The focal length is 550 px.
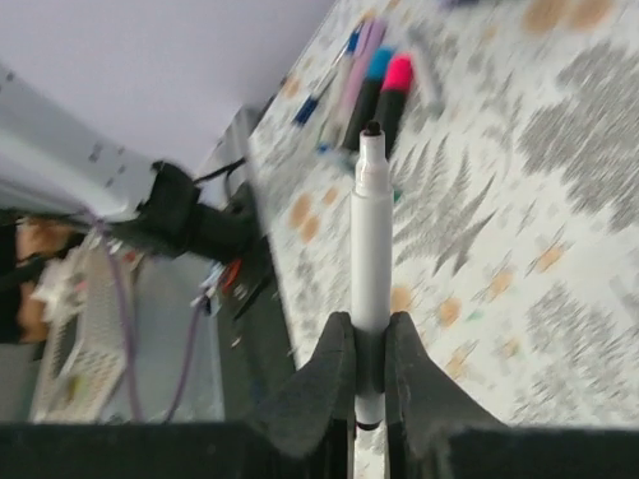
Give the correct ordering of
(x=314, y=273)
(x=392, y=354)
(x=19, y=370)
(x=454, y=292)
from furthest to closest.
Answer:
(x=19, y=370)
(x=314, y=273)
(x=454, y=292)
(x=392, y=354)

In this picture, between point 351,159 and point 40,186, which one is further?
point 40,186

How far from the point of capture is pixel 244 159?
0.77 m

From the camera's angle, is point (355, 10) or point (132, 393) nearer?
point (355, 10)

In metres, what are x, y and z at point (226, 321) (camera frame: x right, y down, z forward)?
(-0.103, 0.092, 0.630)

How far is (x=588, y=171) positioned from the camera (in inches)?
11.70

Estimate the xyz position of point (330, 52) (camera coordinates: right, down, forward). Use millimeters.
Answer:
(15, -225, 672)

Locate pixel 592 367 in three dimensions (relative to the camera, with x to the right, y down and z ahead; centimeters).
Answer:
(13.3, 6.2, 25.5)

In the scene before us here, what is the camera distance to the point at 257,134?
791 millimetres

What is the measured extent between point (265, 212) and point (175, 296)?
0.25 meters

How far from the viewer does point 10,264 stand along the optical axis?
150.3cm

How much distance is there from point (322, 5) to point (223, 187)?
11.73 inches

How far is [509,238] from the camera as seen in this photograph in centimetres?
32.9

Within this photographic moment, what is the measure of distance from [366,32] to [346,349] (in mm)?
517

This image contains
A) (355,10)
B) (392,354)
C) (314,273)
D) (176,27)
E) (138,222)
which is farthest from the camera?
(176,27)

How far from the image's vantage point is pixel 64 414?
0.91 m

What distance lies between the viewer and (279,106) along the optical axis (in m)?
0.75

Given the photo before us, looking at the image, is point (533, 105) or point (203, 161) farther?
point (203, 161)

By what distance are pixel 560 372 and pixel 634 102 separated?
0.15 m

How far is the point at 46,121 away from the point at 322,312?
27.8cm

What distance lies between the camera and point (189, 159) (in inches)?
36.82

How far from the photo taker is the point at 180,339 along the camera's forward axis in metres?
0.74

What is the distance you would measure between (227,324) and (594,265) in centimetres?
43.4
